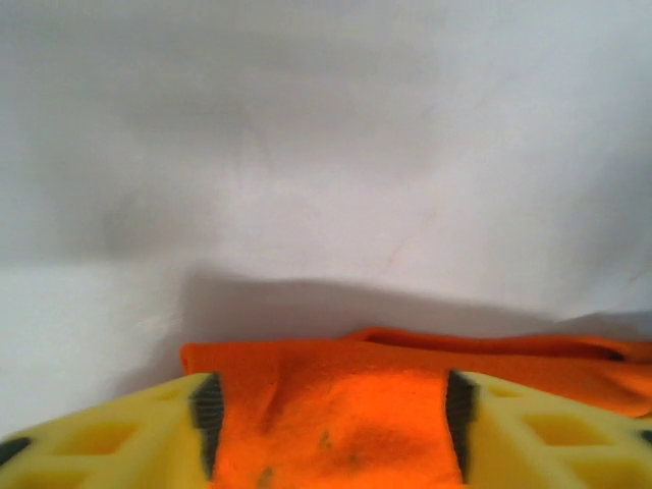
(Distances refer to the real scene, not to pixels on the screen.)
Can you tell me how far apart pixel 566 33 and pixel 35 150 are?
170mm

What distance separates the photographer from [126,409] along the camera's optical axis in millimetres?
73

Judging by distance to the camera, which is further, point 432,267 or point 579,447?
point 432,267

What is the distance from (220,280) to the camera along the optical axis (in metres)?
0.124

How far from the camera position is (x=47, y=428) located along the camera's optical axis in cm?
6.7

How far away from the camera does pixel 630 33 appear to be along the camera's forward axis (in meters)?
0.147

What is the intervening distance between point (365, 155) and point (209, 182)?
1.93 inches

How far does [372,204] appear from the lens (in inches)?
5.24

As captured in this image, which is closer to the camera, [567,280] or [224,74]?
[224,74]

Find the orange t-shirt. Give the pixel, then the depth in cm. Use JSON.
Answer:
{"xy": [336, 429], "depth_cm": 12.4}

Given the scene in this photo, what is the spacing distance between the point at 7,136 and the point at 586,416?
13.9 centimetres

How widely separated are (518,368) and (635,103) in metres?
0.114

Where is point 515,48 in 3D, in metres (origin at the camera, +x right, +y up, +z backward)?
(0.064, 0.066, -0.135)

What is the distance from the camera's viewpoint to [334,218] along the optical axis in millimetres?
130

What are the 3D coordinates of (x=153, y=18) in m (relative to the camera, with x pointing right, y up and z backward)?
(-0.044, 0.057, -0.101)

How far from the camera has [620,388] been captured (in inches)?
6.37

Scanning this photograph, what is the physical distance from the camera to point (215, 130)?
0.368ft

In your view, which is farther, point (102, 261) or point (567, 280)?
point (567, 280)
